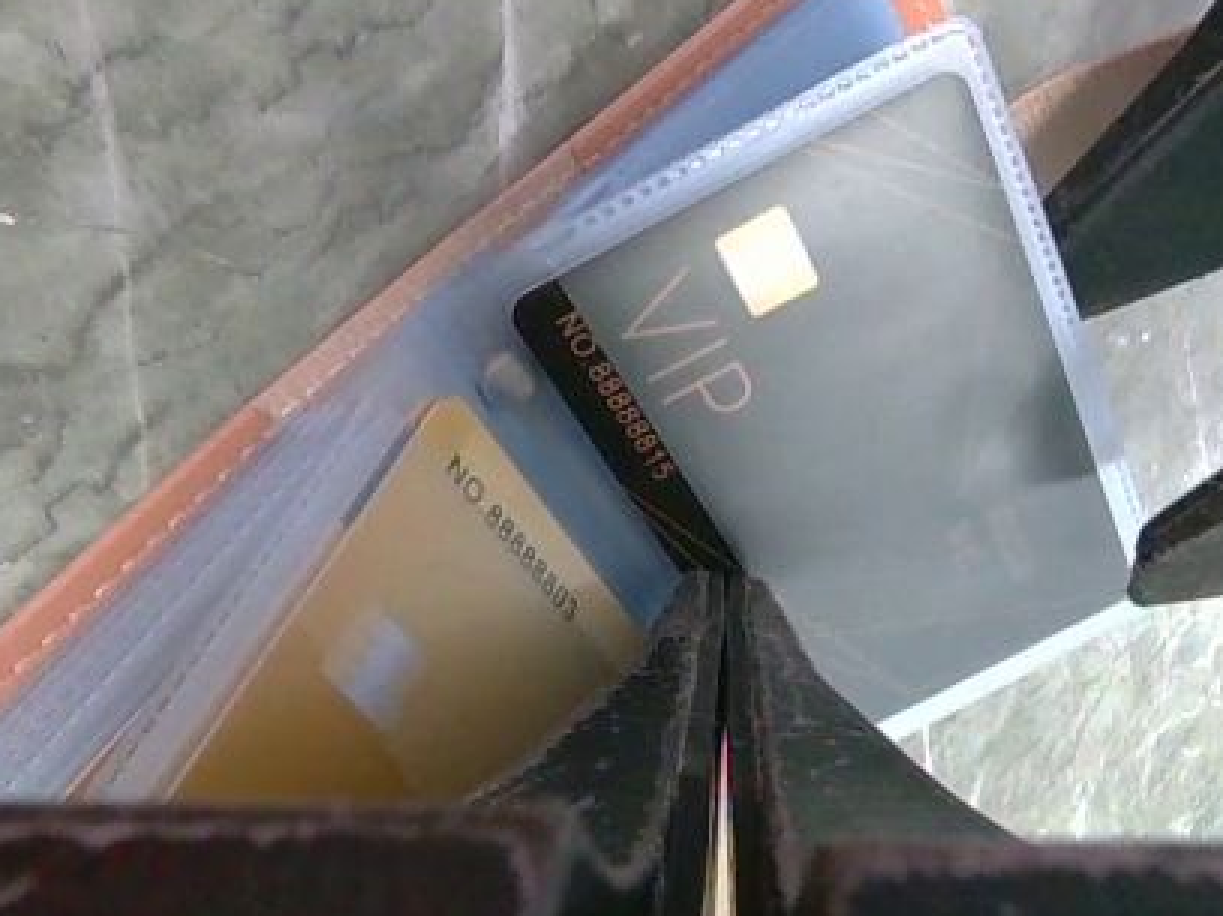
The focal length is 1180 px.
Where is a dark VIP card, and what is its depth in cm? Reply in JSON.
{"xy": [821, 340], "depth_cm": 13.5}
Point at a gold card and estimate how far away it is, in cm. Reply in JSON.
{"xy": [455, 626], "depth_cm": 12.1}
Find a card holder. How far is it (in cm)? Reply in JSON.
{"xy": [55, 641], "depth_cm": 10.7}
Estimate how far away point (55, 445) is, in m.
0.107
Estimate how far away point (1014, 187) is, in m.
0.129
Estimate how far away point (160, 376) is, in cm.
11.1
